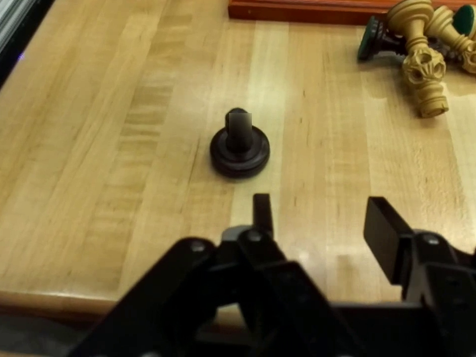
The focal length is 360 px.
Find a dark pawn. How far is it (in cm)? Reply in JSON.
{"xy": [239, 145], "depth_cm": 20.6}
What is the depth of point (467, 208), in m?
0.20
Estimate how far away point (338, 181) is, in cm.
21.6
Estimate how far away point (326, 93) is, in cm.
25.1
